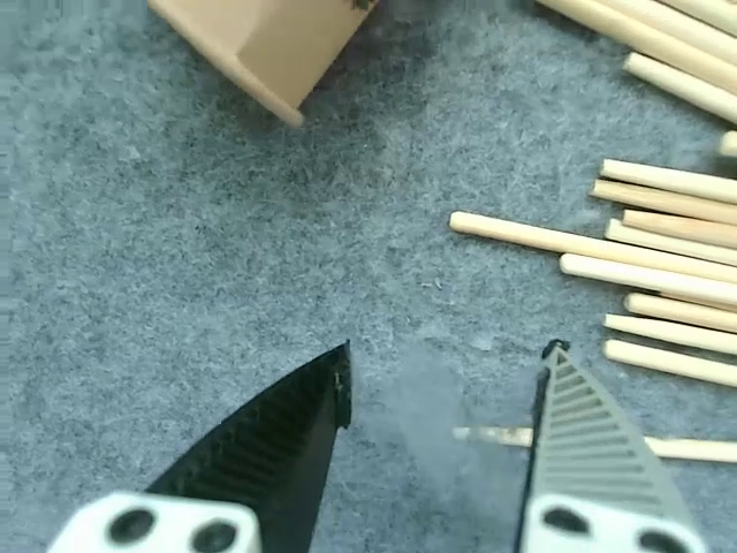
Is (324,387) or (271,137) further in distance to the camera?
(271,137)

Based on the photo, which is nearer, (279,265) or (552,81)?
(552,81)

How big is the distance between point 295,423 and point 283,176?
79 millimetres

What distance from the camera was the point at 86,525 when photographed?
0.07 metres

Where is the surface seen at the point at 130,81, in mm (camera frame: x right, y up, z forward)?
(-70, 57, 154)

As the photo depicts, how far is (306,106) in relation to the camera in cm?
14.8

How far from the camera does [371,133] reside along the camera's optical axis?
14.8 cm

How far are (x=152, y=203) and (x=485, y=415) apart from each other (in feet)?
0.41

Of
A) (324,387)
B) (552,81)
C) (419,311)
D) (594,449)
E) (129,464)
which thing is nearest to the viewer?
(594,449)

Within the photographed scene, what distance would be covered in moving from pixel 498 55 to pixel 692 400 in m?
0.11

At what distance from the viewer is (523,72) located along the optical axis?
137mm

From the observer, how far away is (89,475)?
7.83 inches

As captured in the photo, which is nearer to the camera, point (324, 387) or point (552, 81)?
point (324, 387)

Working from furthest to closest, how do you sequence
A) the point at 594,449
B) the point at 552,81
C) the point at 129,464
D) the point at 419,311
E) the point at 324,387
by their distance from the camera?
the point at 129,464, the point at 419,311, the point at 552,81, the point at 324,387, the point at 594,449

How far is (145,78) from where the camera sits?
153 millimetres

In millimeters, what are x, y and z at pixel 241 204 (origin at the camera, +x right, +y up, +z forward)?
(-39, 22, 159)

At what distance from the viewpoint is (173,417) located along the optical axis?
0.19m

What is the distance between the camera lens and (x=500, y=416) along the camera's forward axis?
165 millimetres

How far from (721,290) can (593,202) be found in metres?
0.04

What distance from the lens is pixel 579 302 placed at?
151 mm

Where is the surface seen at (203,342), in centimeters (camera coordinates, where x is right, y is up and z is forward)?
(-5.5, -2.2, 17.5)

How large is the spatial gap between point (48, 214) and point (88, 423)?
0.254ft
